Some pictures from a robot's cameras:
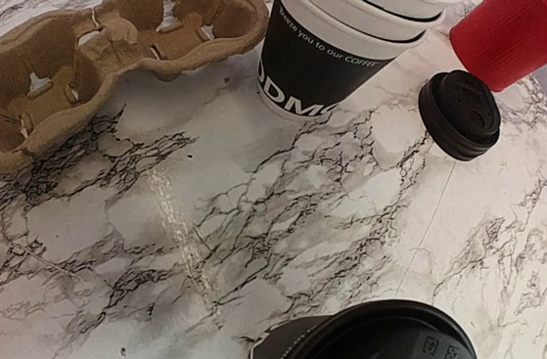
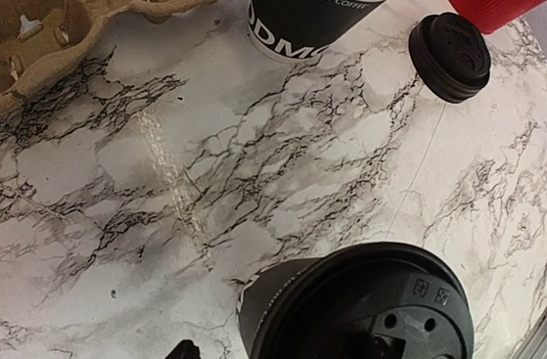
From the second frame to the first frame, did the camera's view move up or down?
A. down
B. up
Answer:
B.
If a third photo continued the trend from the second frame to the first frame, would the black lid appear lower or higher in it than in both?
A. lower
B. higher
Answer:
A.
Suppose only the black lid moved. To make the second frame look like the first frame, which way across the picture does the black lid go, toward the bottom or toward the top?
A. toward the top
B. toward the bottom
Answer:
B.
